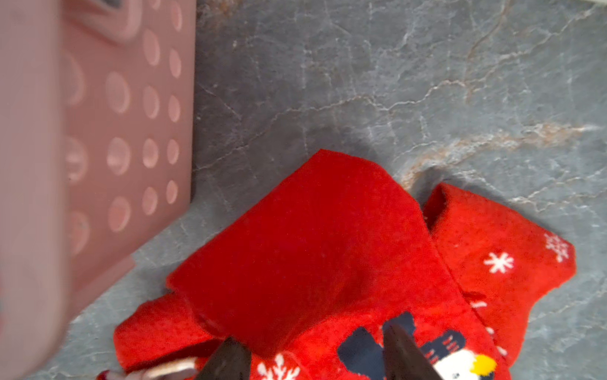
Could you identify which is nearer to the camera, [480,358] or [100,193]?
[100,193]

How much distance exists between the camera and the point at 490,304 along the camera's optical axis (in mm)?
118

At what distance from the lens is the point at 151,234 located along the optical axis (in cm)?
8.8

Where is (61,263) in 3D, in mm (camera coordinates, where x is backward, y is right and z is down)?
(-41, -39, 11)

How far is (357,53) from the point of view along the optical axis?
11.5cm

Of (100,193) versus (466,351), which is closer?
(100,193)

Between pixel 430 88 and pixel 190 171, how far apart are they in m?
0.117

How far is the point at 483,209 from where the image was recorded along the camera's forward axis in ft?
0.366

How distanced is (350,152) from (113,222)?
0.311 ft

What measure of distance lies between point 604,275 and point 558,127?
8.7 cm

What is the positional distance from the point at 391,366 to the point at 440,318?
46mm

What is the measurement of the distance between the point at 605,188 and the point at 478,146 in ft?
0.243

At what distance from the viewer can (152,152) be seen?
0.280 ft

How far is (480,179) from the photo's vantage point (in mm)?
124

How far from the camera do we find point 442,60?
115 millimetres

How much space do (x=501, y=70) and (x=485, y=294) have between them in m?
0.101

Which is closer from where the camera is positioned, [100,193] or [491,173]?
[100,193]

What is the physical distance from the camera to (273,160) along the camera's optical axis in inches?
4.83

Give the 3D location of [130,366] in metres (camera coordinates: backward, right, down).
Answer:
(-0.118, -0.081, 0.078)

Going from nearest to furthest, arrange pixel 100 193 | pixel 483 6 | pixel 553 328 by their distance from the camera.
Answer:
pixel 100 193 < pixel 483 6 < pixel 553 328

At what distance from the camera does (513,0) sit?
111 millimetres

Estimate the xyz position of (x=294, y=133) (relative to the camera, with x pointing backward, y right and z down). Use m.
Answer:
(-0.121, -0.004, -0.025)

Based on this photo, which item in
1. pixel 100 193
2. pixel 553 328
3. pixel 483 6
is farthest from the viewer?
pixel 553 328
